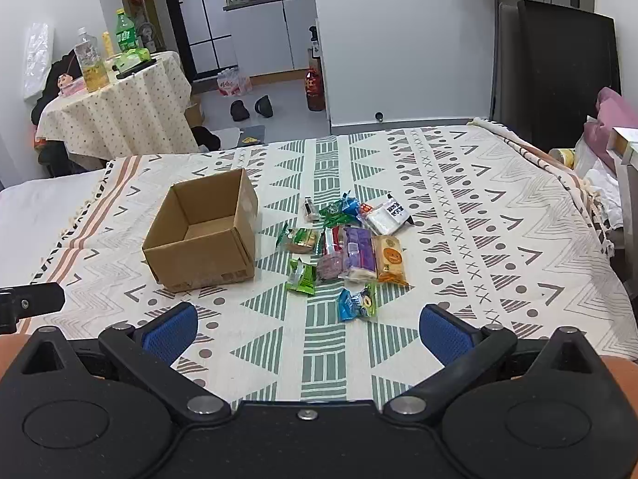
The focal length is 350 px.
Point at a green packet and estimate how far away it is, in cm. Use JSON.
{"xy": [301, 281], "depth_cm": 48.9}
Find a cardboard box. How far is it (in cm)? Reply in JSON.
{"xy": [199, 241], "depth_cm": 46.2}
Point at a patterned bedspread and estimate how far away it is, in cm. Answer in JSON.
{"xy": [501, 245], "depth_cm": 49.0}
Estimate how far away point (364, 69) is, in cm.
162.1
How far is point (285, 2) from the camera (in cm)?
239.5
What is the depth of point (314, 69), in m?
2.09
